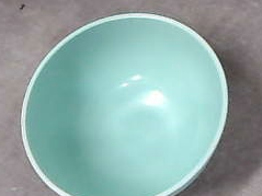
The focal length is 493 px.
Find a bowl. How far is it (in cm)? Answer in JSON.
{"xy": [125, 109], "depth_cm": 33.6}
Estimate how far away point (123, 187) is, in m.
0.31
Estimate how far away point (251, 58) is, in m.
0.33
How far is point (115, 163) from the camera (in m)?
0.33
